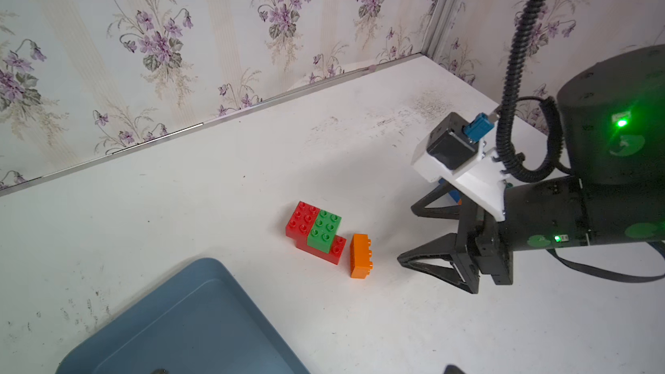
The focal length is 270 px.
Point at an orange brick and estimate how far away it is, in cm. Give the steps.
Location: (360, 243)
Edges: (360, 234), (362, 278)
Span in the image = sqrt((362 - 360)^2 + (278 - 234)^2) = 44 px
Actual span ≈ 5.5 cm
Depth = focal length * actual span / span in the image = 270 * 5.5 / 44 = 33.8 cm
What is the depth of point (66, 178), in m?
0.443
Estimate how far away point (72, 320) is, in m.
0.326
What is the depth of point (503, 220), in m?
0.241
